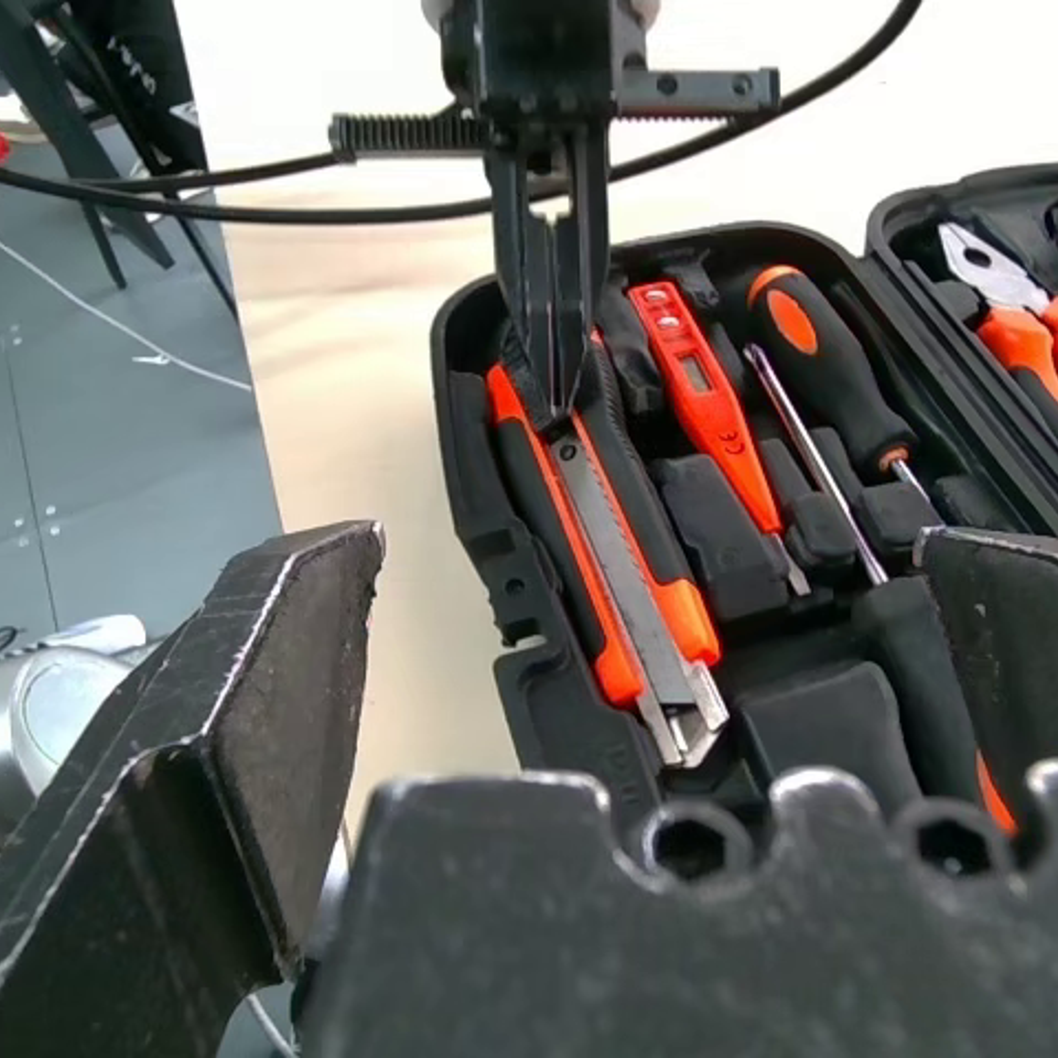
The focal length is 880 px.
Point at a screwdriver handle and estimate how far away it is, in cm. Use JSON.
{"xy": [816, 353], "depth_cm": 26.2}
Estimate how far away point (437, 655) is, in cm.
22.9
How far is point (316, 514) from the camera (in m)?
0.258
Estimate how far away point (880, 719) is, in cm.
19.2
